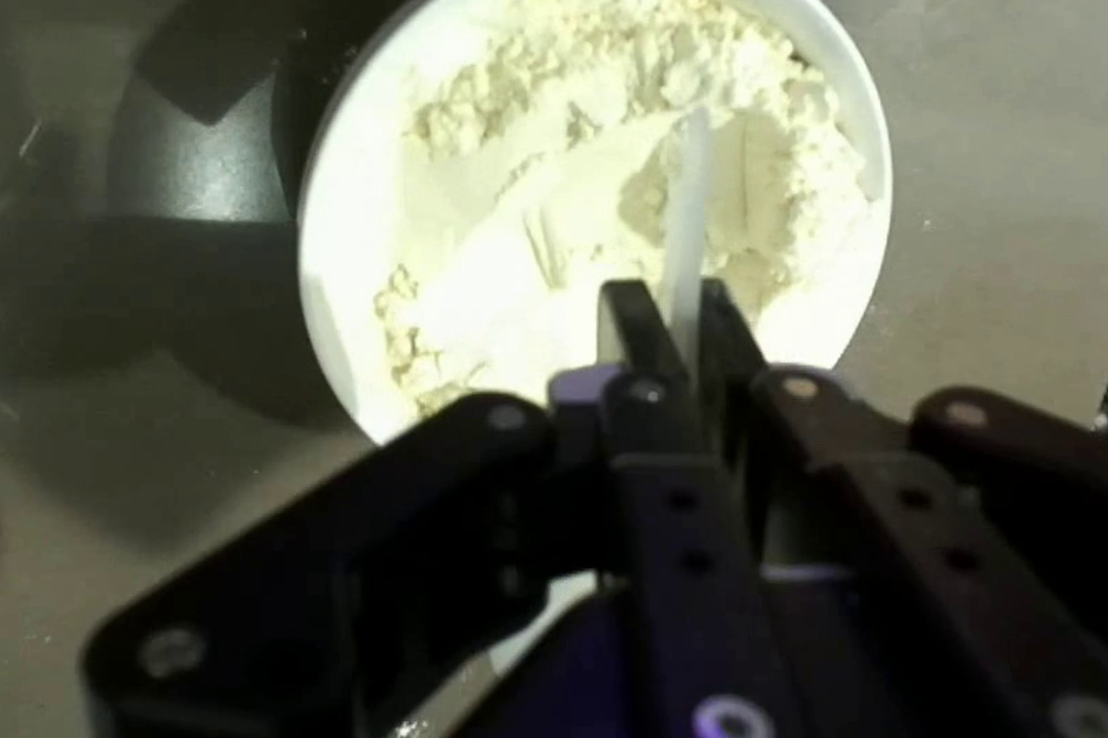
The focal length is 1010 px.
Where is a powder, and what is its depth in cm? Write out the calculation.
Position in the image: (627, 43)
Edge pixels: (399, 237), (823, 79)
Size in pixels = sqrt((823 - 399)^2 + (237 - 79)^2) = 452 px
True size: about 11.9 cm
Depth = focal length * true size / size in pixels = 1010 * 11.9 / 452 = 26.6 cm
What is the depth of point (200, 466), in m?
0.336
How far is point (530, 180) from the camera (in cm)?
27.3
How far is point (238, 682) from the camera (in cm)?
8.3
